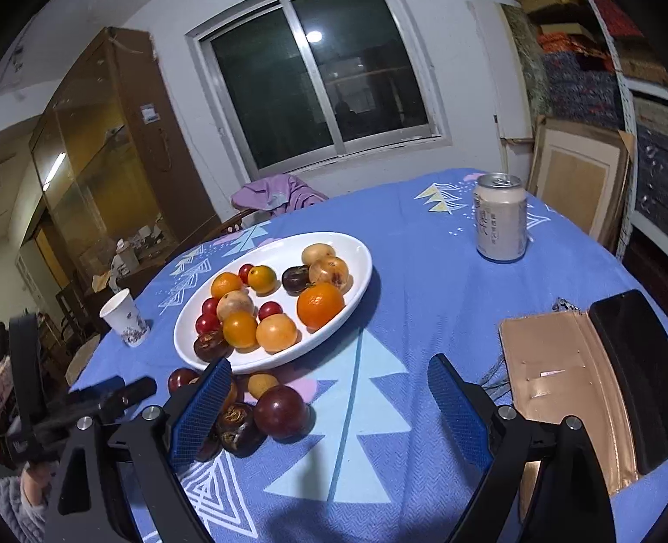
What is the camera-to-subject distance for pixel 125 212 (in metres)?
1.206

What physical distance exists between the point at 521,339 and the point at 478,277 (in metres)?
0.101

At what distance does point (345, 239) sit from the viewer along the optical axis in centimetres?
34.7

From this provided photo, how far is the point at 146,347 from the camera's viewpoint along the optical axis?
339 millimetres

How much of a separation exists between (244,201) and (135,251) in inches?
33.52

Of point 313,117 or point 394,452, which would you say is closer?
point 394,452

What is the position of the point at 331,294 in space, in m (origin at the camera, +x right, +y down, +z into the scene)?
(-0.002, 0.020, 0.237)

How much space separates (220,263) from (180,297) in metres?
0.114

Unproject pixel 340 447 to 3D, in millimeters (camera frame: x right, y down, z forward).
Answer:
(5, 121, 156)

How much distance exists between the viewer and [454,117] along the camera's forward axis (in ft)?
3.577

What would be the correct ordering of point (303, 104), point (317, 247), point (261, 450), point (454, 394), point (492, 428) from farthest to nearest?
1. point (303, 104)
2. point (317, 247)
3. point (261, 450)
4. point (454, 394)
5. point (492, 428)

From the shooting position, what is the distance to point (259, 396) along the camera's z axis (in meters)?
0.193

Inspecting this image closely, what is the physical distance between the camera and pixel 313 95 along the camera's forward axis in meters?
1.225

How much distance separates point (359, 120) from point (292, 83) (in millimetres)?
436

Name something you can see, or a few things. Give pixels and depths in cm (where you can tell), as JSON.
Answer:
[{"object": "dark red fruit", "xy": [282, 412], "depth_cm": 16.0}, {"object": "dark phone", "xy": [633, 379]}]

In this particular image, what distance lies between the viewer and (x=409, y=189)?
1.732 ft

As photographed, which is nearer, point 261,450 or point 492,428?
point 492,428

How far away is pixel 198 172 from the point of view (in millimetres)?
1348
